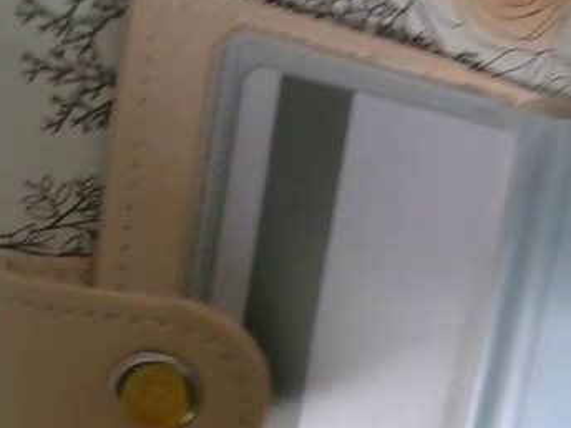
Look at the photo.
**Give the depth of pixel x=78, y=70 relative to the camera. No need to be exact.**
9 cm

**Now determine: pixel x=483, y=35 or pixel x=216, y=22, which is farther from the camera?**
Pixel x=483, y=35

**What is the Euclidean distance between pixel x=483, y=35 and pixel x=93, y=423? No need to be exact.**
10 cm

